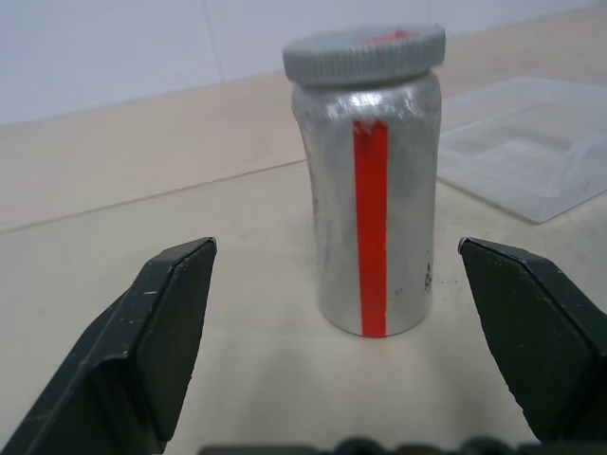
Question: What's the camera's distance to the spot at pixel x=532, y=149?
Answer: 0.276 m

Question: How much distance separates the camera from the spot at pixel x=554, y=287?
Answer: 0.071 m

Question: Please report the distance between the lens and the spot at pixel x=201, y=186.
Answer: 0.307 m

Question: Distance from camera to the spot at pixel x=307, y=292 minus distance to the spot at pixel x=335, y=425: what is it?
Answer: 0.055 m

Question: is the spot at pixel x=281, y=423 nearer to camera compared to the spot at pixel x=606, y=270
Reply YES or NO.
Answer: YES

Question: how far between the spot at pixel x=201, y=186 and the spot at pixel x=606, y=270
Answer: 0.268 m

Question: What is the direct line distance between the spot at pixel x=307, y=292 and the spot at pixel x=335, y=425?
Answer: 0.067 m

